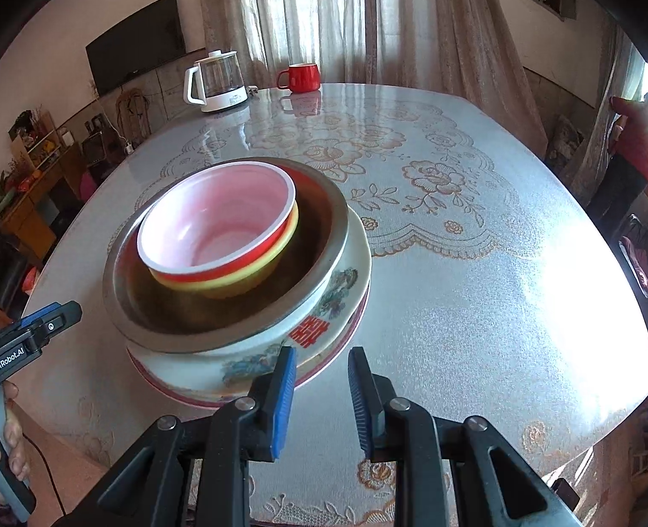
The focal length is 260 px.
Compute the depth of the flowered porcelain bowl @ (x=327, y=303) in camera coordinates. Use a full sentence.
The flowered porcelain bowl @ (x=327, y=303) is at a depth of 155 millimeters.
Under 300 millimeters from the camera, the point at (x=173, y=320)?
yes
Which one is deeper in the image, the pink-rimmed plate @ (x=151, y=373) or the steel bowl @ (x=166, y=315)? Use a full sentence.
From the camera's viewpoint, the farther of the steel bowl @ (x=166, y=315) and the pink-rimmed plate @ (x=151, y=373) is the steel bowl.
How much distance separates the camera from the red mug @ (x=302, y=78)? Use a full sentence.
The camera is separated from the red mug @ (x=302, y=78) by 599 millimeters.
